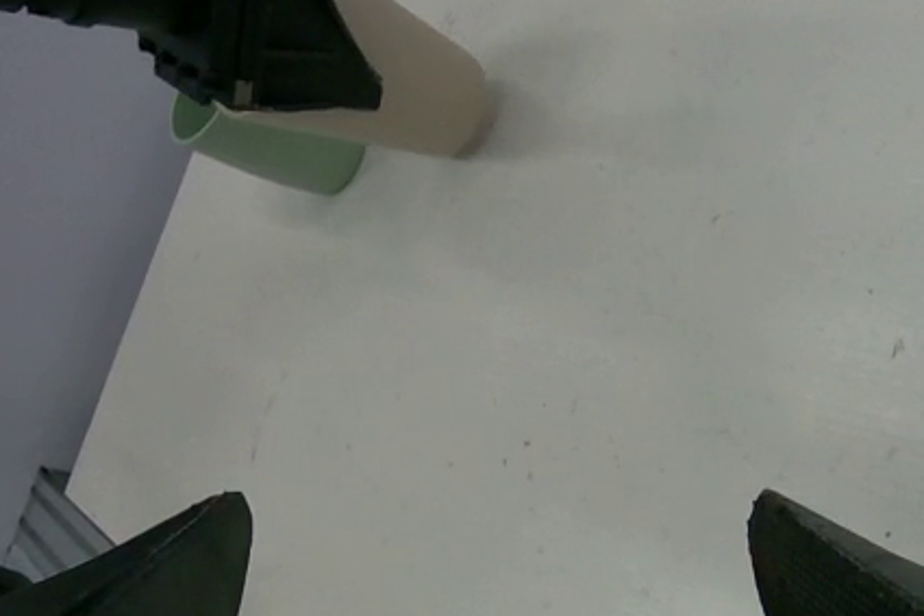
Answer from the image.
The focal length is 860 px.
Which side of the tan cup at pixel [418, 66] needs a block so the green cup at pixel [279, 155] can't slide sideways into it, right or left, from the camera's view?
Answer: left
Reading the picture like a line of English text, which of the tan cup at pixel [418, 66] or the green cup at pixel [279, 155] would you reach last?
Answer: the tan cup
